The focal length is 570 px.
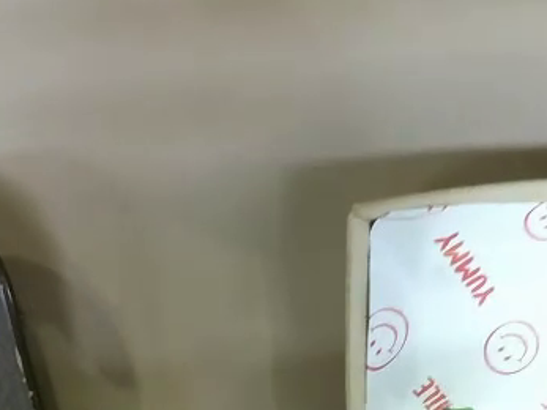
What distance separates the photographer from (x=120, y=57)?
0.149 metres

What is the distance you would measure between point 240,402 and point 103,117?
0.302ft

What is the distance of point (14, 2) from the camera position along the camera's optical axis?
0.482 ft

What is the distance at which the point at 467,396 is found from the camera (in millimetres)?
161

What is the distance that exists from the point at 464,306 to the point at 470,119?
0.175ft

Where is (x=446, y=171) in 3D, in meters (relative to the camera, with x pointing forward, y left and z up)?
(0.151, -0.047, 0.010)

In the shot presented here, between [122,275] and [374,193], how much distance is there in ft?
0.244

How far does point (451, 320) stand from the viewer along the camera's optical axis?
0.512ft

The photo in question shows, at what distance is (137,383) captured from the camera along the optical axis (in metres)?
0.164

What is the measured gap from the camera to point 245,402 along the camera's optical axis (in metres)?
0.164

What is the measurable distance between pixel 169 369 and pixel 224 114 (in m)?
0.076

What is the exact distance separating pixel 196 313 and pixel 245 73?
6.8 cm

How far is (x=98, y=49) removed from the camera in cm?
14.9

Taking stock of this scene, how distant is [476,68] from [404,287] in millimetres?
64

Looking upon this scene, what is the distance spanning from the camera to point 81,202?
156mm

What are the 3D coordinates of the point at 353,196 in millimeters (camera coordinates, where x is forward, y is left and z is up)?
(153, -22, 2)

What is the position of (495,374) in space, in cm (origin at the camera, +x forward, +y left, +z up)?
(15.9, -6.7, -5.1)

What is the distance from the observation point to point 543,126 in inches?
5.84
